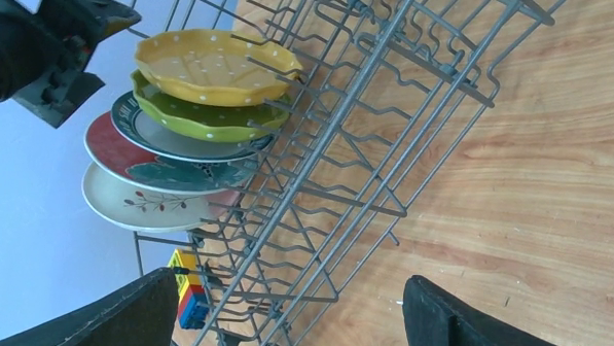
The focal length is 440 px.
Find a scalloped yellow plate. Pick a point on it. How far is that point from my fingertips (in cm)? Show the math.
Where the fingertips would meet: pixel (288, 279), depth ≈ 14.9 cm
Scalloped yellow plate: pixel (193, 63), depth ≈ 52.6 cm
Forward = object depth − fingertip depth = 52.6 − 14.9 = 37.7 cm
Right of the fingertips ≈ -12.8 cm
Down from the fingertips ≈ -21.3 cm
Total distance = √(forward² + right² + down²) = √(37.7² + (-12.8)² + (-21.3)²) = 45.2 cm
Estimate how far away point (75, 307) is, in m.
0.79
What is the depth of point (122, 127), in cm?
51.4
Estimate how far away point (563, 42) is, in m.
0.34
